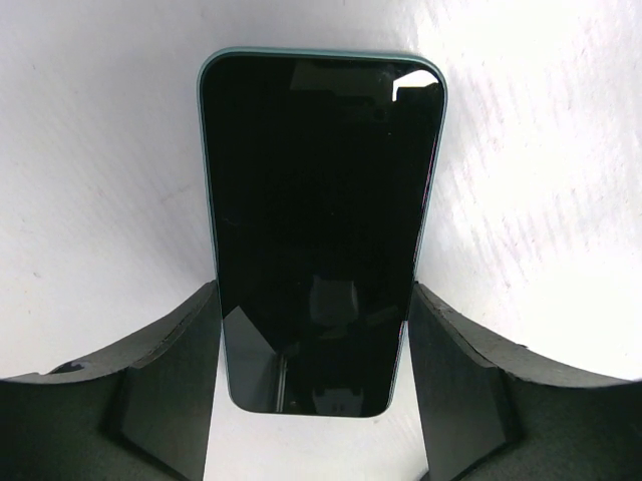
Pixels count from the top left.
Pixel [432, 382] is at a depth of 11 centimetres.
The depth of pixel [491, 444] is 7 centimetres.
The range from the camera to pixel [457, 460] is 9 centimetres.
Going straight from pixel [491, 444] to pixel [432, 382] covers 4 centimetres.
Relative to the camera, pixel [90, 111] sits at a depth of 12 centimetres.
